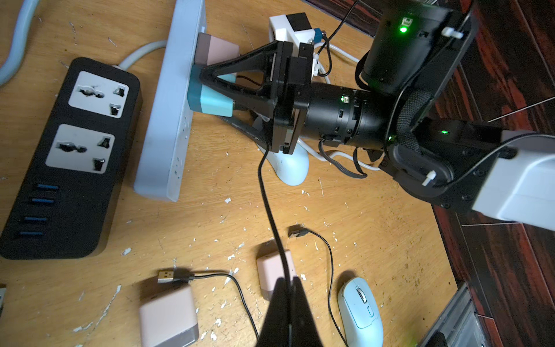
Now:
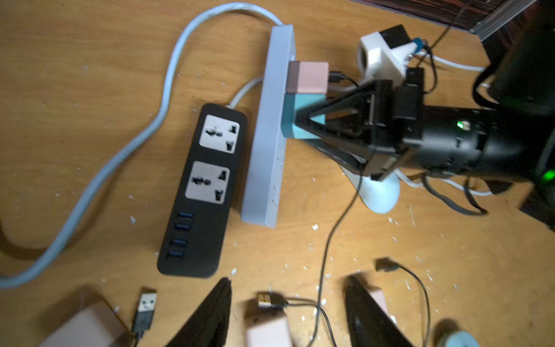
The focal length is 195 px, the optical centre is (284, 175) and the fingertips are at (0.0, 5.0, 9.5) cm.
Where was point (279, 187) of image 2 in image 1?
[183, 159]
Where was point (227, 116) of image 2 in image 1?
[112, 76]
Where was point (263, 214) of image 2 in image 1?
[163, 187]
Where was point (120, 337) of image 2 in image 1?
out of view
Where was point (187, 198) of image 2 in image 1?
[49, 167]
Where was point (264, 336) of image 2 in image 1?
[161, 309]
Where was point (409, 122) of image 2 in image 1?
[299, 86]
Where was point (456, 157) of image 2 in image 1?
[340, 126]
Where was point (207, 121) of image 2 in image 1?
[80, 79]
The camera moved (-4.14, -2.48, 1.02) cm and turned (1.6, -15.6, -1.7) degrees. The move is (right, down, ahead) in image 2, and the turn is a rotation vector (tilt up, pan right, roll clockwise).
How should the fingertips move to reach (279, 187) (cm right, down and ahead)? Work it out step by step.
In image 1: (183, 159)
Lens distortion: small
Corrected for the turn = (183, 159) rotated by (-1.6, 15.6, 1.7) degrees = (244, 164)
Parallax in x = 244 - 279 = -35 px
Pixels from centre = 244 - 284 = -40 px
Depth = (focal length * move right - pixels from centre * move ahead) / parallax = (195 * (-4.14) - (-40) * 1.02) / (-35) = (-807.3 - (-40.8)) / (-35) = -766.5 / (-35) = 21.9 cm
Right of the camera ~ -0.5 cm
Down from the camera ~ 1.2 cm
Offset = (right, down, depth) - fingertips = (-0.5, 1.2, 21.9) - (0.0, 5.0, 9.5) = (-0.5, -3.8, 12.4) cm
Between the fingers? no
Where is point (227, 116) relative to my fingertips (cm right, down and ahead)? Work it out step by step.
In image 1: (112, 76)
Lens distortion: small
Corrected for the turn = (112, 76) rotated by (-1.6, 15.6, 1.7) degrees = (193, 95)
Parallax in x = 193 - 227 = -34 px
Pixels from centre = 193 - 284 = -91 px
Depth = (focal length * move right - pixels from centre * move ahead) / parallax = (195 * (-4.14) - (-91) * 1.02) / (-34) = (-807.3 - (-92.82)) / (-34) = -714.48 / (-34) = 21.0 cm
Right of the camera ~ -6.1 cm
Down from the camera ~ -5.9 cm
Offset = (right, down, depth) - fingertips = (-6.1, -5.9, 21.0) - (0.0, 5.0, 9.5) = (-6.1, -10.9, 11.5) cm
Between the fingers? no
